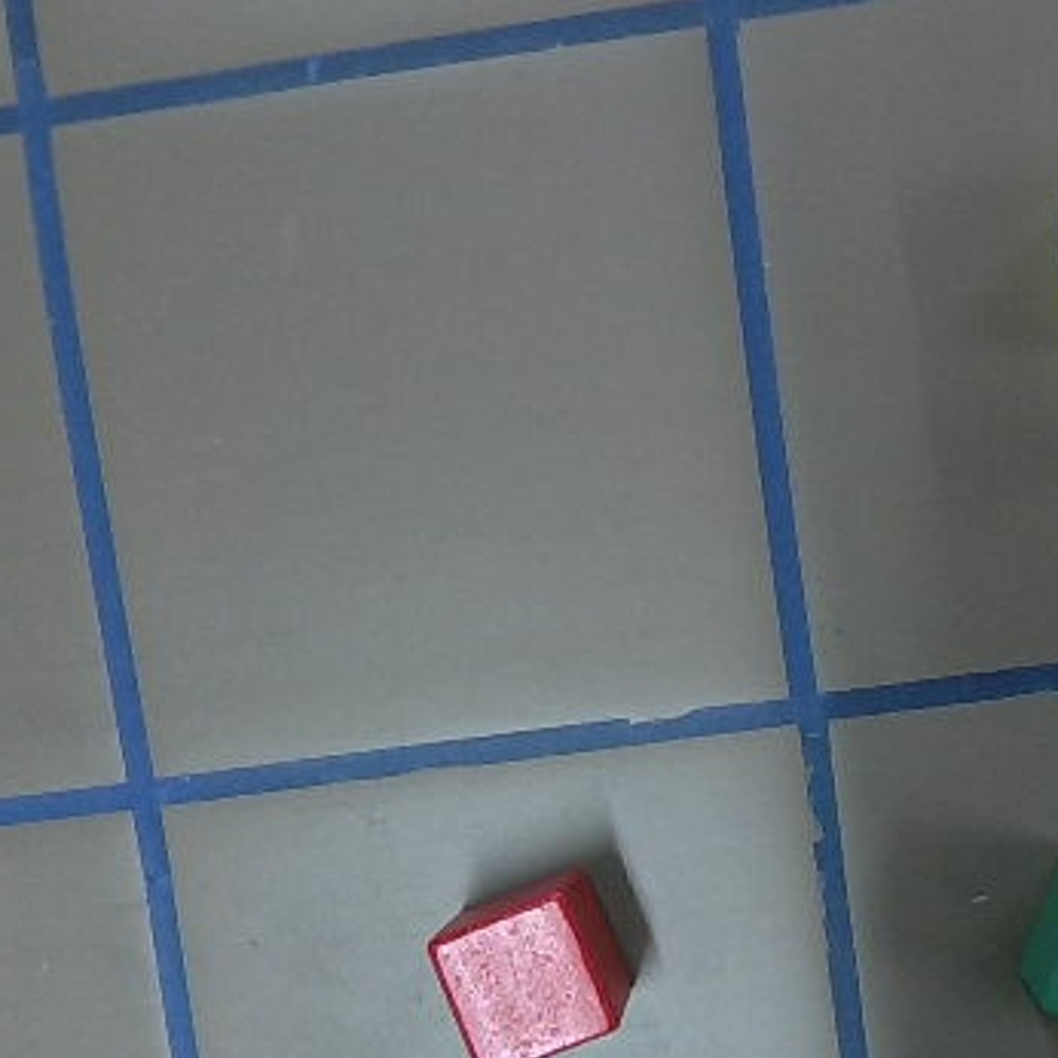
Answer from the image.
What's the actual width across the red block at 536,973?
0.059 m.
